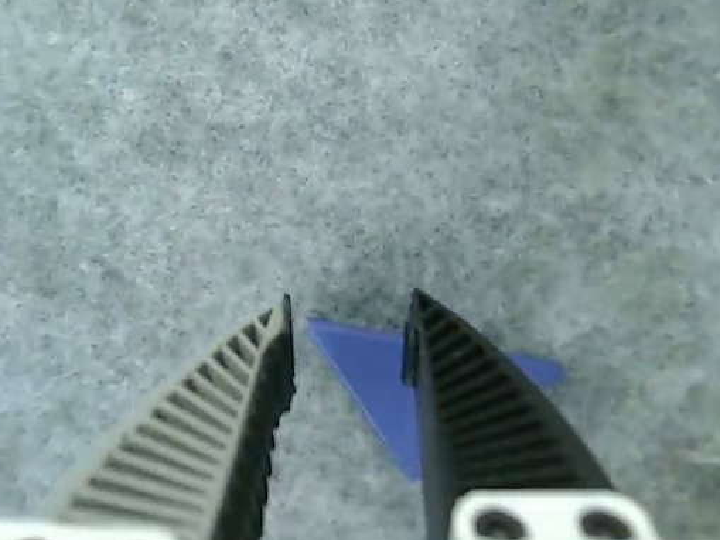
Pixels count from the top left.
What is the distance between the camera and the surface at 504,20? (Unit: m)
0.163 meters
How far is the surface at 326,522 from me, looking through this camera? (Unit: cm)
16.3 centimeters
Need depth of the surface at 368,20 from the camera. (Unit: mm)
161 millimeters
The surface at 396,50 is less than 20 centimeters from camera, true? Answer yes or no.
Yes
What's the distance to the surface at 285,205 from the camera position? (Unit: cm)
15.9 centimeters
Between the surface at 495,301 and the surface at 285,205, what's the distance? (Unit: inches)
2.3 inches
